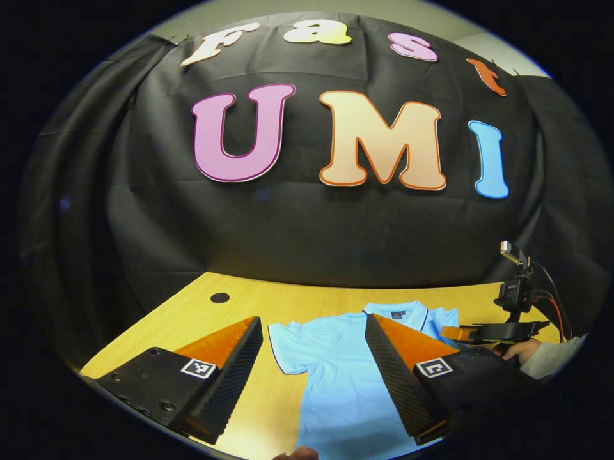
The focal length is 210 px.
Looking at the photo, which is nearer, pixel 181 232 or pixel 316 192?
pixel 316 192

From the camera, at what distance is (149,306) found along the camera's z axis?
0.552 meters

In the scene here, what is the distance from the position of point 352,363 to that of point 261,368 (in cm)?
15.4

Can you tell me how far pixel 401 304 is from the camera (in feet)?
1.401

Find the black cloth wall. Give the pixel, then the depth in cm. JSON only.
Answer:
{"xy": [316, 236], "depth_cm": 52.3}

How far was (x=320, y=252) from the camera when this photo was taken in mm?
535

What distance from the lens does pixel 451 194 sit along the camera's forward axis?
17.31 inches

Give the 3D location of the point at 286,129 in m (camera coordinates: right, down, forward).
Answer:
(-0.054, -0.284, 0.450)

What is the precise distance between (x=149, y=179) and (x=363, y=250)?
72.1cm

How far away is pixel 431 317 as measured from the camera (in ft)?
1.192

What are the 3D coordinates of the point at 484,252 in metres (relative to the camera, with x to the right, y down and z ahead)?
(0.565, 0.080, 0.466)

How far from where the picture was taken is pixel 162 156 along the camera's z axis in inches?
19.34

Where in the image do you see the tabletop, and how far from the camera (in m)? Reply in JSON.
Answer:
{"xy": [194, 313], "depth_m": 0.393}

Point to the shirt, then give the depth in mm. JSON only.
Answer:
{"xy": [329, 364], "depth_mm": 277}

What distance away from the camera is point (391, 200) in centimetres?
47.1

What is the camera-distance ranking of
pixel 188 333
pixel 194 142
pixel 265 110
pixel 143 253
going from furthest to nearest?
pixel 143 253 > pixel 194 142 > pixel 265 110 > pixel 188 333

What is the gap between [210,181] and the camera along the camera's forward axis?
0.505 m

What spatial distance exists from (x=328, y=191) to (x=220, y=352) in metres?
0.449

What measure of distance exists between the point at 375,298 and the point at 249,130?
23.57 inches

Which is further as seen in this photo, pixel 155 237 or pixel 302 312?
pixel 155 237
